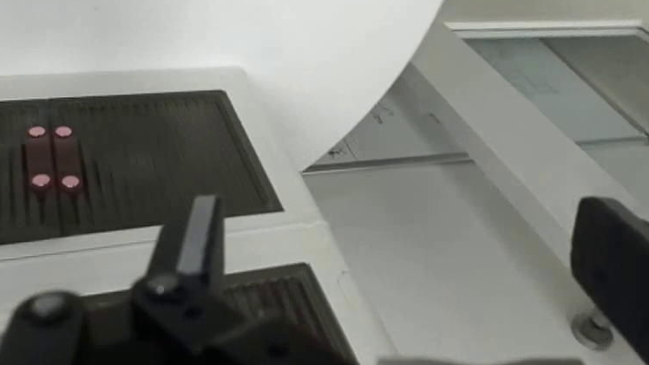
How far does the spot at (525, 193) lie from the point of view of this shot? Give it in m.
Approximately 0.966 metres.
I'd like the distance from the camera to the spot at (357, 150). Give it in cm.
Roughly 124.6 centimetres from the viewpoint.
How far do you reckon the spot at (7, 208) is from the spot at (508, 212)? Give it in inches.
About 35.3 inches, straight-line.
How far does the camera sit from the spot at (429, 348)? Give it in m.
0.927 metres.
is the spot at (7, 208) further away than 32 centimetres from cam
Yes.
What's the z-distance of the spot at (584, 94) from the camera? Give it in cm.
About 148.8 centimetres from the camera.
